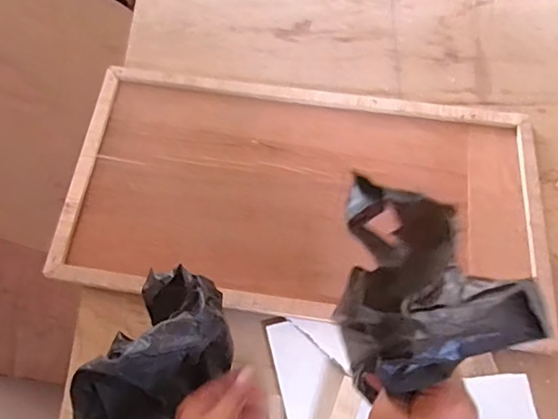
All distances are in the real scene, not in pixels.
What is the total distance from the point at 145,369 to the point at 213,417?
0.256 feet

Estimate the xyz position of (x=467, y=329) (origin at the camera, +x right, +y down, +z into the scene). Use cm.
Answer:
(12.6, 8.0, 35.6)

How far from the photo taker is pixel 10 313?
42.97 inches

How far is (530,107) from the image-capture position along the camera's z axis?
768mm

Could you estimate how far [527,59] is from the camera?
31.35 inches

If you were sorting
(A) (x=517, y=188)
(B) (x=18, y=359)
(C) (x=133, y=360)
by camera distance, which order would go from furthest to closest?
1. (B) (x=18, y=359)
2. (A) (x=517, y=188)
3. (C) (x=133, y=360)

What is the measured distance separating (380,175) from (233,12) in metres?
0.372

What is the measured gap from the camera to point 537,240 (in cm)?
67.2

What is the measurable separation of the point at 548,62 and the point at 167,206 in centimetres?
59.1

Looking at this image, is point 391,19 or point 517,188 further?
point 391,19

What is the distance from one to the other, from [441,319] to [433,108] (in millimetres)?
460

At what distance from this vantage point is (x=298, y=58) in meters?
0.807

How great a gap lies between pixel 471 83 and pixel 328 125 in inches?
8.76

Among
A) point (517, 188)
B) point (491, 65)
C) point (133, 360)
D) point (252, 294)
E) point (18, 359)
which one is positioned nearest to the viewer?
point (133, 360)

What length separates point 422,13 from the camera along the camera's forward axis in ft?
2.748

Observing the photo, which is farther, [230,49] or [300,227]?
[230,49]

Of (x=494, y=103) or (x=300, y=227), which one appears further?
(x=494, y=103)

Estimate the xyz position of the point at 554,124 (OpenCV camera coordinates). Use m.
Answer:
(0.384, -0.119, 0.757)

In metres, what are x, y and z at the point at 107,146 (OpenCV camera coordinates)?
(-0.238, -0.087, 0.722)

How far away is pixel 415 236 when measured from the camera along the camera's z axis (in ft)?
1.705

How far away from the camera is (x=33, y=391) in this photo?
1.036m

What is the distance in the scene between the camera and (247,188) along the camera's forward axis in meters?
0.709

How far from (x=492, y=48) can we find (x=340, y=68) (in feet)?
0.748
